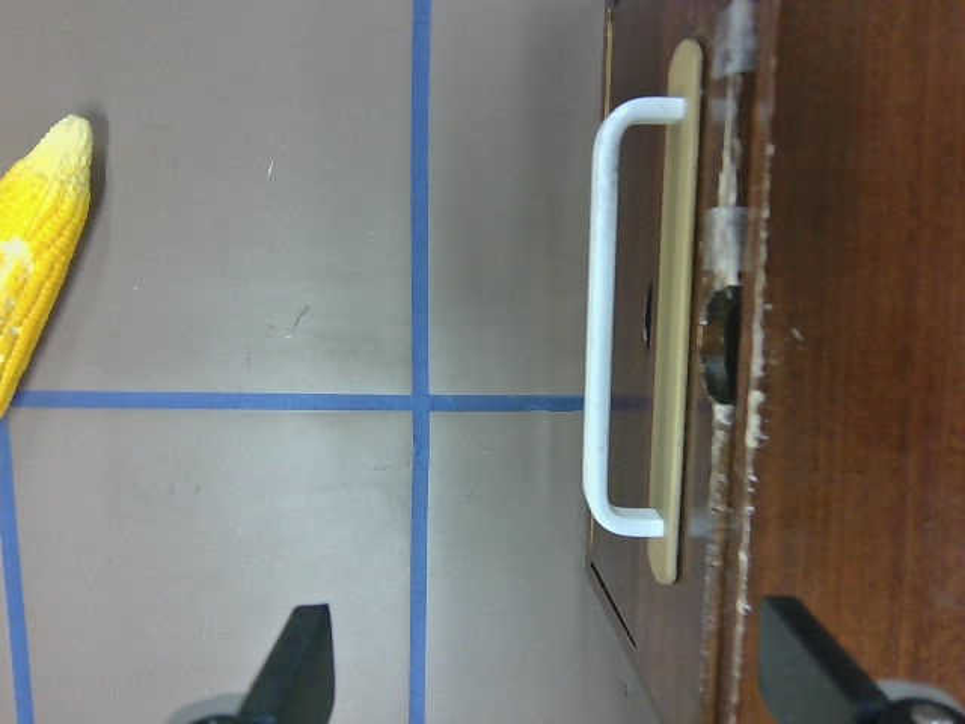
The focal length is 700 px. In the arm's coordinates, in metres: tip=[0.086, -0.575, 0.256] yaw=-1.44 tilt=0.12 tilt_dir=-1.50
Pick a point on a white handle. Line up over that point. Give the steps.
White handle: pixel (655, 521)
Going straight down, the gripper lands at: (459, 409)
Error right in the image ≈ 0.067 m
Error up in the image ≈ -0.021 m
Image right, in the arm's axes = (cos(yaw), sin(yaw)) = (cos(-1.44), sin(-1.44)) = (0.130, -0.991)
Image up, in the arm's axes = (-sin(yaw), cos(yaw)) = (0.991, 0.130)
Move = error right × image right + error up × image up = 0.067 × (0.130, -0.991) + (-0.021) × (0.991, 0.130) = (-0.012, -0.069) m
Goal = tip + move = (0.086, -0.575) + (-0.012, -0.069) = (0.074, -0.644) m
Distance to move = √((-0.012)² + (-0.069)²) = 0.070 m
Already lined up (within 0.02 m)? 0.070 ≥ 0.02, so no
